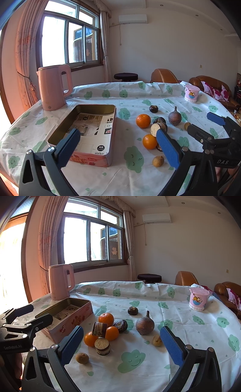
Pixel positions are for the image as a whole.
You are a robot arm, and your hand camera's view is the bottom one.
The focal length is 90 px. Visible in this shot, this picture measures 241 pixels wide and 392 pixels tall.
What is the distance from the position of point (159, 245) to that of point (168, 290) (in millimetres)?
2244

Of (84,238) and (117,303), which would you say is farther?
(84,238)

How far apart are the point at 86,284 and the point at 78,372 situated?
515 mm

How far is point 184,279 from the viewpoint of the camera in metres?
1.095

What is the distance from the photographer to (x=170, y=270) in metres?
2.109

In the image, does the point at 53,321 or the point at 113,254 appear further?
the point at 113,254

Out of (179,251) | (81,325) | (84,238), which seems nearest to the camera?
(81,325)

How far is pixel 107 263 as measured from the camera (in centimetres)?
181.5

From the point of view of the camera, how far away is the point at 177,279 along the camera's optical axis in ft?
4.855

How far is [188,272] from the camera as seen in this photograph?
1.178 metres

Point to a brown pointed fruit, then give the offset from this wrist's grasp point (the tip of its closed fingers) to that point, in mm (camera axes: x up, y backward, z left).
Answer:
[145, 326], offset (-27, -85, -56)

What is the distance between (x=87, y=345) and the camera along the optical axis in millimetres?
196

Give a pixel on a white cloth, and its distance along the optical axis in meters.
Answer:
(188, 331), 0.210 meters

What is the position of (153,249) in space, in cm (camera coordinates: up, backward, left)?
(135.4, -214.0, -87.0)

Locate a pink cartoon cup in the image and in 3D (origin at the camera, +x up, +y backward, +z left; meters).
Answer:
(198,299), at (0.002, -0.286, -0.321)

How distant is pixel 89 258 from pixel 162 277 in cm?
189.1

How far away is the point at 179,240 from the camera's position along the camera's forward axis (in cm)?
165.0

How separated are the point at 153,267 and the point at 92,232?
5.827ft

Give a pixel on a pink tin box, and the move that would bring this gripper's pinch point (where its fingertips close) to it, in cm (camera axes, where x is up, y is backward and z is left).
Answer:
(71,322), offset (-3.2, -11.0, 15.1)

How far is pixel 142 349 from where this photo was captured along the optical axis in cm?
18.4

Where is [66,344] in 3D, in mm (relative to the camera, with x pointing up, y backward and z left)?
(-42, -69, 52)
